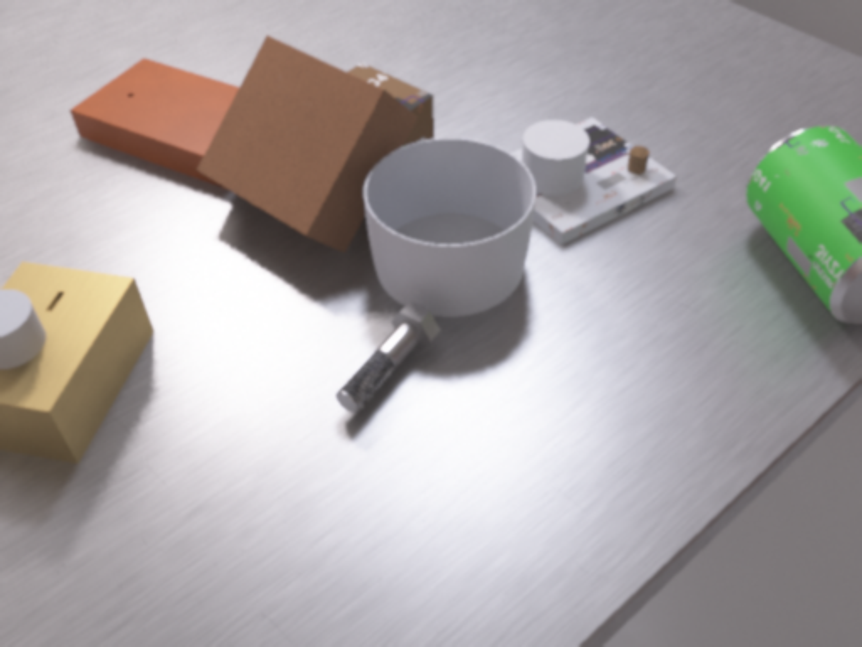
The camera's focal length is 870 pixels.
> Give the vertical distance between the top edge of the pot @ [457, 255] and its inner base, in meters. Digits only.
0.060
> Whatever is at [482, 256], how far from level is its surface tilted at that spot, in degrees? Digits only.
89
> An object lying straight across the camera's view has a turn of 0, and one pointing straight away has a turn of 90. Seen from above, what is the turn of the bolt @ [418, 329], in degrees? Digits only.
56
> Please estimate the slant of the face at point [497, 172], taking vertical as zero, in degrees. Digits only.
1
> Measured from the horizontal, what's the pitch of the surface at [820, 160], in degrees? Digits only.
22
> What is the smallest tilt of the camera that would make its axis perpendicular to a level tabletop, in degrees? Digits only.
43
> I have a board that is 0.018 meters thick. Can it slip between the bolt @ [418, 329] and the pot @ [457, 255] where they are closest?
No
